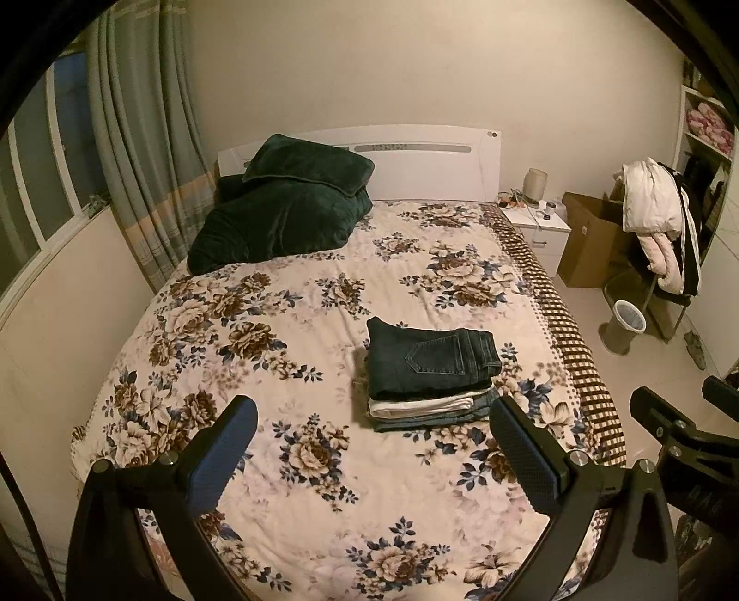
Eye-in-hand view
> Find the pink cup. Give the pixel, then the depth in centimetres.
I can't see the pink cup here.
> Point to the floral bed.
(259, 333)
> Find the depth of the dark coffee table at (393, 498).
I can't find the dark coffee table in this picture.
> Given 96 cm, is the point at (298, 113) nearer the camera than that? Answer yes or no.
no
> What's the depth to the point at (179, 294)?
about 102.0 cm
